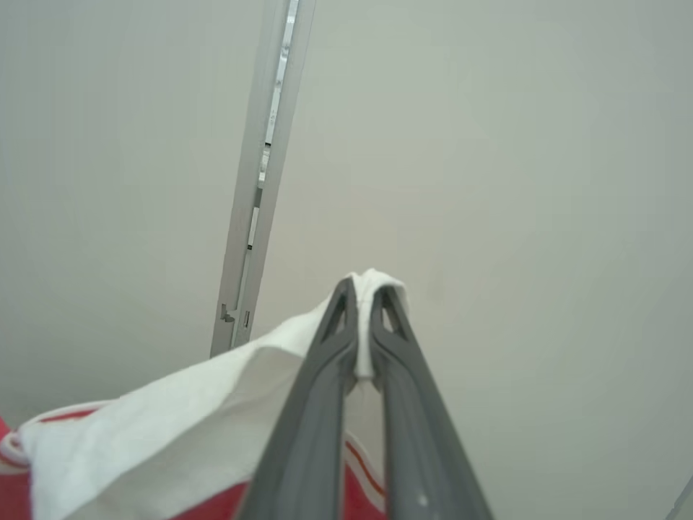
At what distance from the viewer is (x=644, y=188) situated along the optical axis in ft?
2.01

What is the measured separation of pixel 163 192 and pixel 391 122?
1.504 ft

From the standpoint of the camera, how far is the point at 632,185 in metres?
0.61

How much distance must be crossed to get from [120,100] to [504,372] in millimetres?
911

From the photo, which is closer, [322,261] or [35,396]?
[322,261]

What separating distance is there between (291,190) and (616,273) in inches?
24.59

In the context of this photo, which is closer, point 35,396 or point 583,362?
point 583,362

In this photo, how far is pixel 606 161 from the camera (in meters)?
0.61

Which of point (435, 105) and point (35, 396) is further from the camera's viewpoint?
point (35, 396)

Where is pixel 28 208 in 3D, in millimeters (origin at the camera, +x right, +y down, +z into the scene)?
(-667, -108, 729)

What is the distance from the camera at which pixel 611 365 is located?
68.1 cm

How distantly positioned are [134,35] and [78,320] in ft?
1.95

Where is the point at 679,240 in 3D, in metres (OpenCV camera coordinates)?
(0.605, -0.036, 0.624)

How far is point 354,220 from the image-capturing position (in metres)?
0.68

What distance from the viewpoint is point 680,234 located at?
622 mm

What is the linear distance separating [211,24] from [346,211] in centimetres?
41.1

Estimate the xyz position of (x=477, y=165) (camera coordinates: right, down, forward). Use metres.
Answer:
(0.234, -0.170, 0.635)

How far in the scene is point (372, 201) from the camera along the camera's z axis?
2.186 feet

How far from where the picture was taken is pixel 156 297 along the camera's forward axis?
2.436 ft

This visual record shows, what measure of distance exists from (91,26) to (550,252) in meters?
0.95

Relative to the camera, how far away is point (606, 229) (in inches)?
25.00
